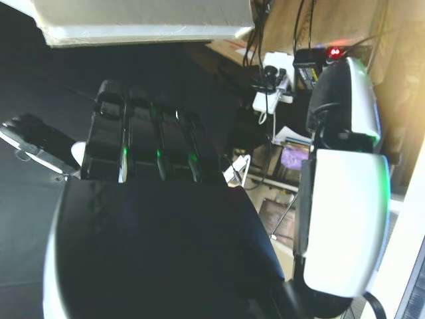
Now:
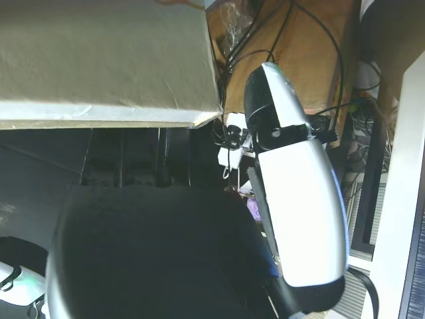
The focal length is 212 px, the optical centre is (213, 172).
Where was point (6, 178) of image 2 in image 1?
[75, 116]
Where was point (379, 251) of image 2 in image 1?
[415, 185]
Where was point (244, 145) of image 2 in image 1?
[280, 87]
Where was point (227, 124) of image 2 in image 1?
[264, 65]
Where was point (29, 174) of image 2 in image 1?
[92, 114]
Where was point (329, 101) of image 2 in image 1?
[372, 28]
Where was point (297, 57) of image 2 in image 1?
out of view
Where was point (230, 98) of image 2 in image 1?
[267, 38]
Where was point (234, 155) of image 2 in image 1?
[270, 100]
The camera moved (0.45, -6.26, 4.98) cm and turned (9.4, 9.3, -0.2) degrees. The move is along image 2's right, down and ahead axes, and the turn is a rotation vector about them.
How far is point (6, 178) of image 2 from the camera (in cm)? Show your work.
Match in image 1: (75, 116)
Lens distortion: too large to triangulate
Depth by eye ≈ 36.1 cm
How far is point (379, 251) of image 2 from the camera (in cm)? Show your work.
Match in image 1: (415, 185)
Lens distortion: too large to triangulate
Depth by eye ≈ 42.1 cm
